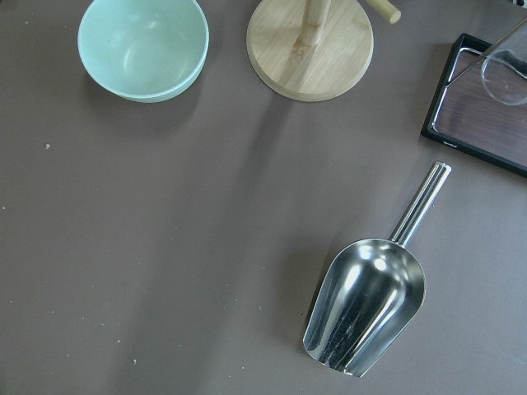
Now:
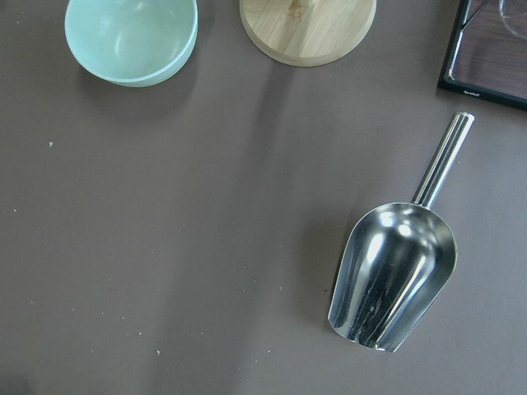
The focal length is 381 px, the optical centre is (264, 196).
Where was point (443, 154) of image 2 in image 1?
[421, 198]
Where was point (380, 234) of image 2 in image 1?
[358, 266]
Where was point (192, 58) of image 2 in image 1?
[197, 81]
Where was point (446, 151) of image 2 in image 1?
[424, 196]
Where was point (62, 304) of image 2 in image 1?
[43, 305]
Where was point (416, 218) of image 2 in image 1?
[391, 254]
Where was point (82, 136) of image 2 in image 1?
[81, 142]
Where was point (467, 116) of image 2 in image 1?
[445, 167]
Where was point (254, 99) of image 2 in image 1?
[252, 126]
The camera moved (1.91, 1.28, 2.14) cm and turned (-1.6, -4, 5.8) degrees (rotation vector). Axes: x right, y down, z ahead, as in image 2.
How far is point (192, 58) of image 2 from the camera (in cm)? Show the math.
In image 1: (197, 81)
Lens distortion: small
With the camera's turn undone = (197, 81) rotated by (1.6, 4, -5.8) degrees = (212, 77)
Disparity in x = 212 - 192 = 20 px
Pixels from centre = 212 - 264 = -52 px
Depth = (focal length * move right - pixels from centre * move ahead) / disparity = (381 * 1.91 - (-52) * 2.14) / 20 = (727.71 - (-111.28)) / 20 = 838.99 / 20 = 41.9 cm
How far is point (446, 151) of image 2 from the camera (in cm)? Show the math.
In image 1: (424, 196)
Lens distortion: small
With the camera's turn undone = (424, 196) rotated by (1.6, 4, -5.8) degrees = (455, 167)
Disparity in y = 167 - 151 = 16 px
Pixels from centre = 167 - 196 = -29 px
Depth = (focal length * move down - pixels from centre * move ahead) / disparity = (381 * 1.28 - (-29) * 2.14) / 16 = (487.68 - (-62.06)) / 16 = 549.74 / 16 = 34.4 cm
